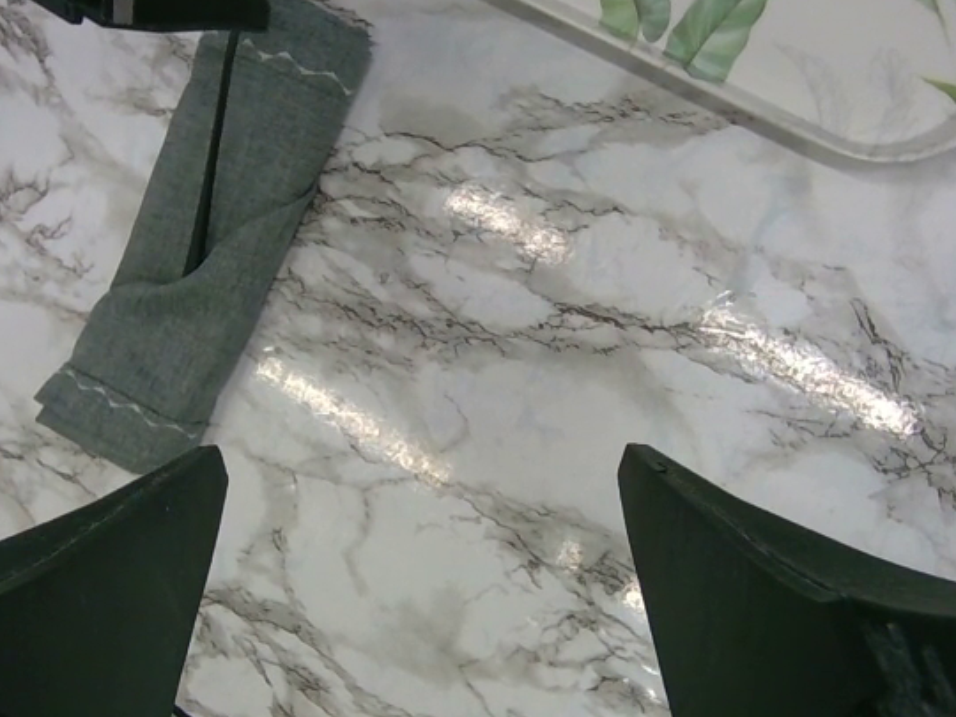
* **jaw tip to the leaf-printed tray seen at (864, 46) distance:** 27.1 centimeters
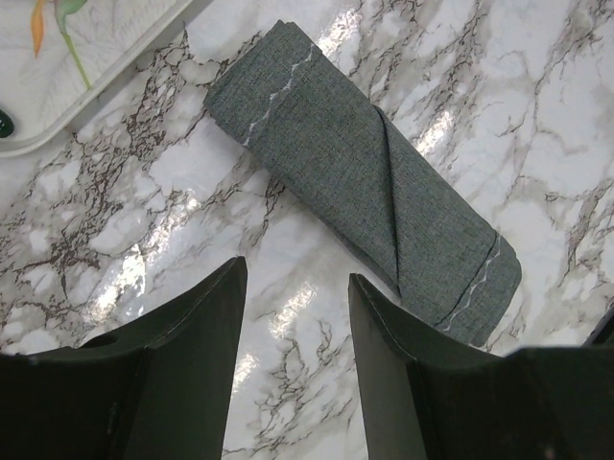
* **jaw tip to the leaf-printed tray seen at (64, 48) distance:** 20.6 centimeters
